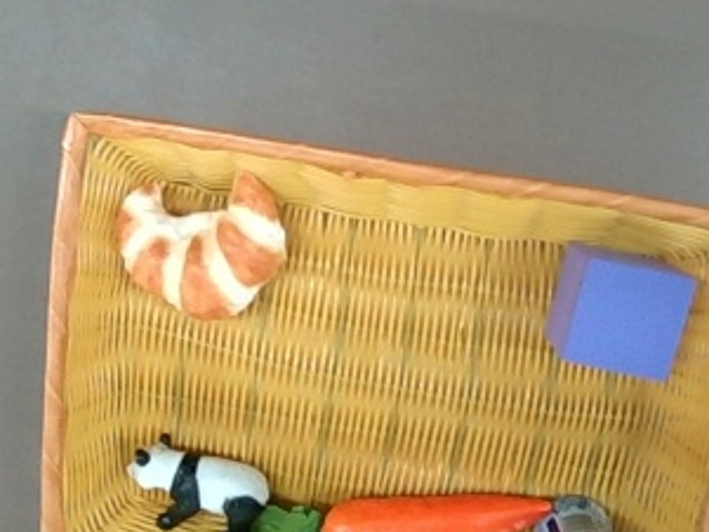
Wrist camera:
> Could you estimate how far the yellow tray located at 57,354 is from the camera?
It's 0.527 m away.
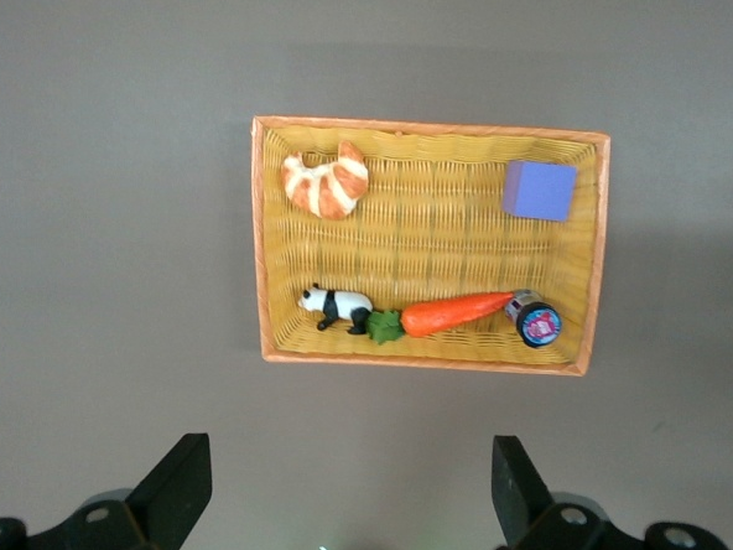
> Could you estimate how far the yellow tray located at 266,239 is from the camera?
It's 0.568 m away.
